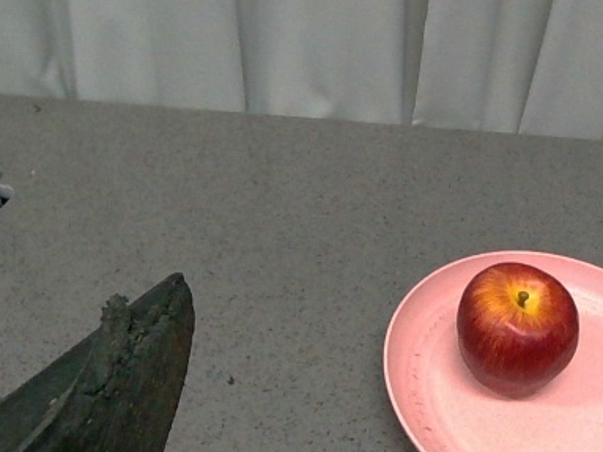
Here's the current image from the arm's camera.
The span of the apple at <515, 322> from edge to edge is 80 mm.
